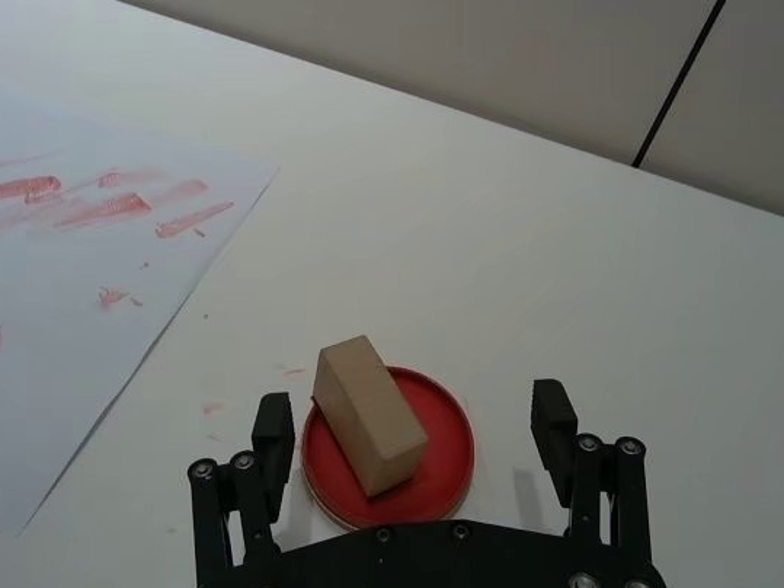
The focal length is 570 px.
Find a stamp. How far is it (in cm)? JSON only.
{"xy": [367, 414], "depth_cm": 19.6}
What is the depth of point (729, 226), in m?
0.37
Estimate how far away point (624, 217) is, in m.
0.36
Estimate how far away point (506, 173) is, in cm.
36.4
